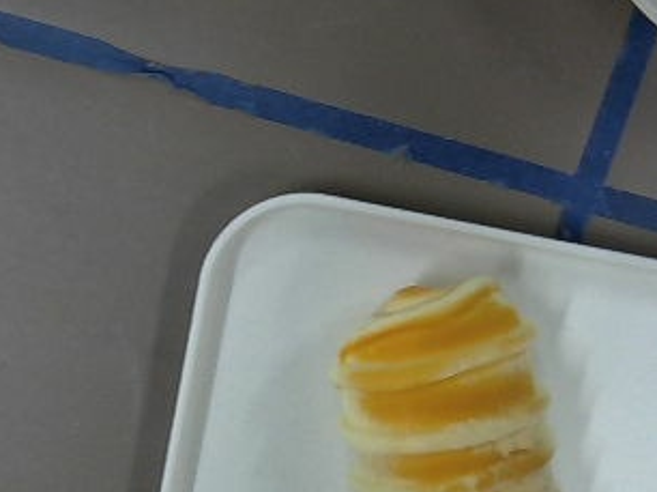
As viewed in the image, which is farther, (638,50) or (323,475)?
(323,475)

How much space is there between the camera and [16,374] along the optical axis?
0.338m

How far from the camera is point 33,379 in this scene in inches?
13.31

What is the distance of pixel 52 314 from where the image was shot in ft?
1.096

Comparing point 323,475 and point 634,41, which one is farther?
point 323,475

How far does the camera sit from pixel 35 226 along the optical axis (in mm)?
328

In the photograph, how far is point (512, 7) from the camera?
320 millimetres

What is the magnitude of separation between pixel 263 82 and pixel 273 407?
0.361ft

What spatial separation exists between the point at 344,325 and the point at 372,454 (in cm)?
4.8

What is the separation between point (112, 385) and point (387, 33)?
0.492ft

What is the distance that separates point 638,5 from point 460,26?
0.054 m

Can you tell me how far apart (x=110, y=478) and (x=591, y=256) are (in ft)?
0.598

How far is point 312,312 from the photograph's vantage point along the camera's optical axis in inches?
13.19

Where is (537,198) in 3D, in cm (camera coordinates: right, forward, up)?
(6.9, 33.1, 1.5)

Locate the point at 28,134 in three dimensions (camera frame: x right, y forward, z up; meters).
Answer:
(-0.098, 0.323, 0.037)

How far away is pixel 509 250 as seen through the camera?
1.091 feet

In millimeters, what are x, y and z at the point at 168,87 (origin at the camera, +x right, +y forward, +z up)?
(-52, 321, 51)

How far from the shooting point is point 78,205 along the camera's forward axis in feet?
1.074

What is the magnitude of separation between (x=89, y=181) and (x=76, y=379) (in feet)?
0.226

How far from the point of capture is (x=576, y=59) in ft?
1.060
